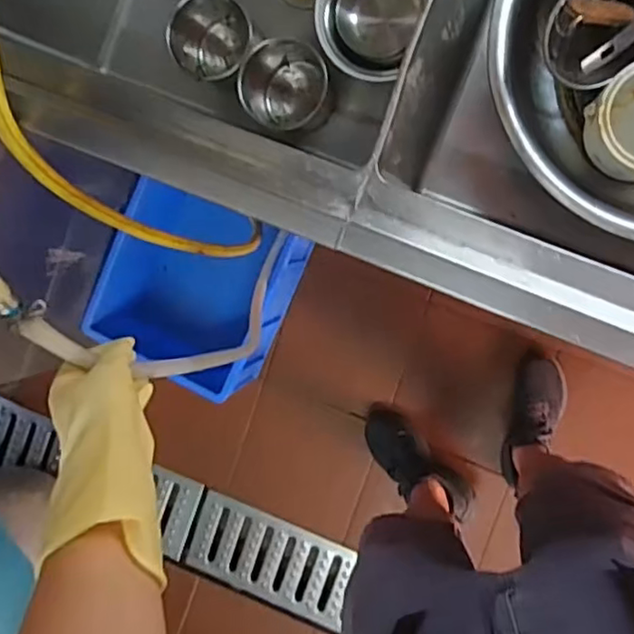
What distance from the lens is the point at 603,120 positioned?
61.8cm

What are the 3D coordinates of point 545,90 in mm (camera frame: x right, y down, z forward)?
(301, -299, 745)

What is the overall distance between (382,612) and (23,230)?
0.867 meters

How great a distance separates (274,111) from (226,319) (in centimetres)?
88.7

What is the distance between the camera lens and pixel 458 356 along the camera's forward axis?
1.390 metres

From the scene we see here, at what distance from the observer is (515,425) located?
126.7 cm

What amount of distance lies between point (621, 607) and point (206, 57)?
84.1cm

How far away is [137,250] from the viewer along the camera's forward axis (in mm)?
1434

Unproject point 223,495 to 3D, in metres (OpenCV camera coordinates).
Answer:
(-0.214, 0.423, 1.594)

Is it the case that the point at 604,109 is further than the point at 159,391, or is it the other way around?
the point at 159,391

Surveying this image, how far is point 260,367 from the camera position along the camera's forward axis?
150.0cm

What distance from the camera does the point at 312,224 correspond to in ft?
1.864

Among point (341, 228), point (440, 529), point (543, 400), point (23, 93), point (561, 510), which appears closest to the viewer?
point (341, 228)

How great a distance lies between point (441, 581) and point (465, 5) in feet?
2.108

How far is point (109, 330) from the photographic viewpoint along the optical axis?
1.452 meters

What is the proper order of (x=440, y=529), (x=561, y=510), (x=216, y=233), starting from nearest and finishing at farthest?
(x=561, y=510) < (x=440, y=529) < (x=216, y=233)

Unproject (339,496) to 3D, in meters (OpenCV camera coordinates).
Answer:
(0.064, 0.422, 1.532)

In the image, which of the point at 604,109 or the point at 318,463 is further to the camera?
the point at 318,463

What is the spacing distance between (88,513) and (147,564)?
55 millimetres

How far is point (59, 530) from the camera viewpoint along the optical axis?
1.558ft

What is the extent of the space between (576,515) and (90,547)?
0.572 meters

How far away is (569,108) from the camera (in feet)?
2.450

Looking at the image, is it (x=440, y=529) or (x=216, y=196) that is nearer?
(x=216, y=196)
